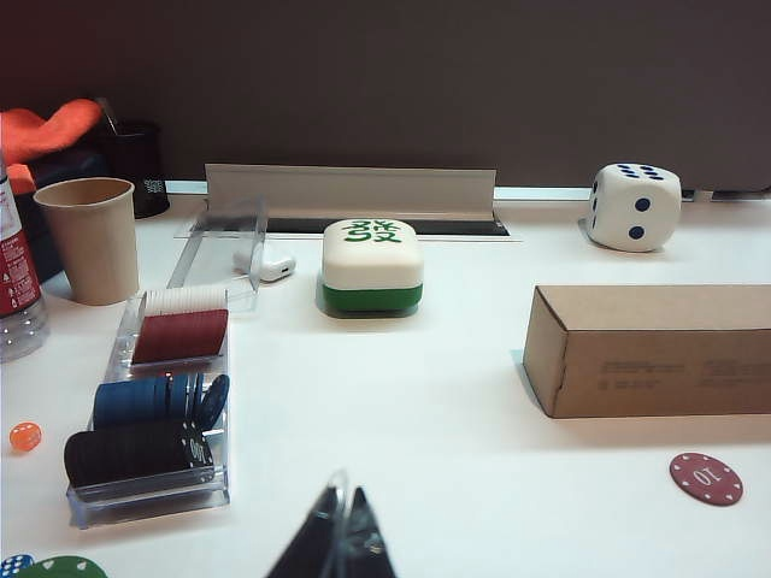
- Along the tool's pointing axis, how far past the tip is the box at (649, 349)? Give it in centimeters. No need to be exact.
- The remaining forward travel before the fingers are even with the box at (649, 349) is 22 cm.
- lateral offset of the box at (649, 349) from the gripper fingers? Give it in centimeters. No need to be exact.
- Lining my fingers up with the box at (649, 349) takes a sideways move of 17 cm right.
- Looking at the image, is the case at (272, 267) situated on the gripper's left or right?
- To grasp the case at (272, 267), the jaws have to slide left.
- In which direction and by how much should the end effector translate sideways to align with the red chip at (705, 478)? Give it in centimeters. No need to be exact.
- The lateral offset of the red chip at (705, 478) from the gripper fingertips is 19 cm right.
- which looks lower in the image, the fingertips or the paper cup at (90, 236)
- In the image, the fingertips appear lower than the paper cup at (90, 236).
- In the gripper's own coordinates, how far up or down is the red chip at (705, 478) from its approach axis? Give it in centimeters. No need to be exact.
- The gripper's vertical error to the red chip at (705, 478), expressed in its own frame, is 17 cm down.
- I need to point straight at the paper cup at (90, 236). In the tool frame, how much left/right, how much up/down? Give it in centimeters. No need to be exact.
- The alignment correction needed for the paper cup at (90, 236) in the tool frame is 24 cm left and 10 cm down.
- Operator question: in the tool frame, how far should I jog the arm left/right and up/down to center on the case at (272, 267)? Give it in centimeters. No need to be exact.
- The alignment correction needed for the case at (272, 267) in the gripper's own frame is 11 cm left and 15 cm down.
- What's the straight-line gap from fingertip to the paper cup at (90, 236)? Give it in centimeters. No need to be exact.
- Distance from the claw tips to the paper cup at (90, 236) is estimated at 43 cm.
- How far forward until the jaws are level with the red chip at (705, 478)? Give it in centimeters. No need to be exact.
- Projected onto the approach axis, the distance from the fingertips to the red chip at (705, 478) comes to 16 cm.
